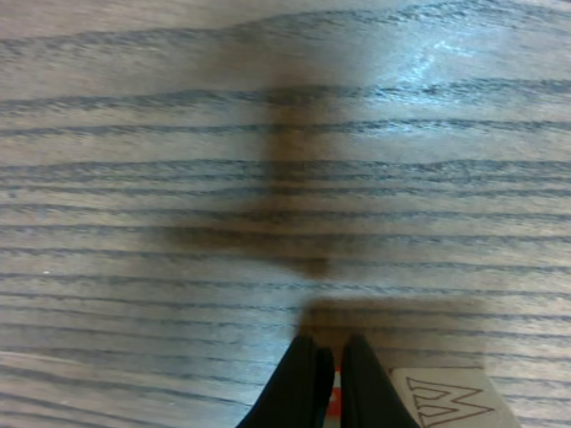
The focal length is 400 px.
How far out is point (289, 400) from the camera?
0.207 feet

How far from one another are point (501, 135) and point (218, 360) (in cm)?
10.3

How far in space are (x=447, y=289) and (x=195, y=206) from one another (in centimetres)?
7.5

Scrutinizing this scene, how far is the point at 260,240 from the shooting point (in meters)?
0.113

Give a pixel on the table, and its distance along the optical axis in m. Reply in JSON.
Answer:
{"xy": [171, 177], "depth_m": 0.111}

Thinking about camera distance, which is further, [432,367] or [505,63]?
[432,367]

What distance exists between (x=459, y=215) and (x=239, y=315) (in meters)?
0.069

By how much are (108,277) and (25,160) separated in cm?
3.8

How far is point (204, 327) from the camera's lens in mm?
121

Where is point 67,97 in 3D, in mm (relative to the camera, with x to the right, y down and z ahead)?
(-56, -30, 108)

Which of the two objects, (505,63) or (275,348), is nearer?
(505,63)

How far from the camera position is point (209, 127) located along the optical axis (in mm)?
107

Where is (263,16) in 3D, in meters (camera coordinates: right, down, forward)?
(-0.005, -0.049, 0.100)

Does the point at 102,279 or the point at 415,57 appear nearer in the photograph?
the point at 415,57

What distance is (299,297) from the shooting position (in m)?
0.116

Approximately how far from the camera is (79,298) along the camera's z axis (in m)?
0.121

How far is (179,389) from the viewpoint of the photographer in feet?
0.414

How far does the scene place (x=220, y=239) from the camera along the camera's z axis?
11.4cm
